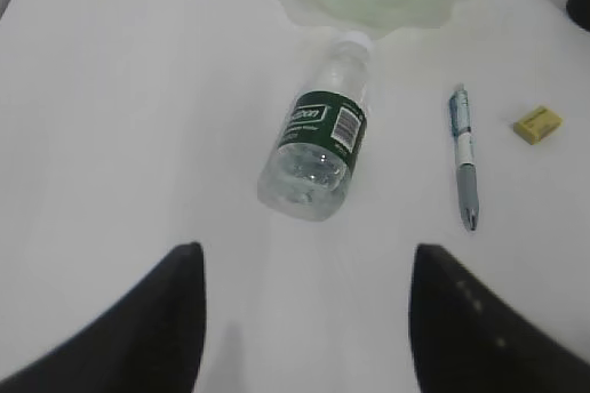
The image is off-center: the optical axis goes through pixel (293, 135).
Operator: Taking the point where the gripper's fingers meet when closed as the origin, give the x, y, z location of the bottle in centimeters along the camera axes, x right, y forward, z up.
Robot: (0.7, 25.8, 0.6)
Operator: vector from the fingertips to the eraser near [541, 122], camera axes (x right, y forward, z up), in centimeters?
Robot: (19.5, 33.1, 4.0)
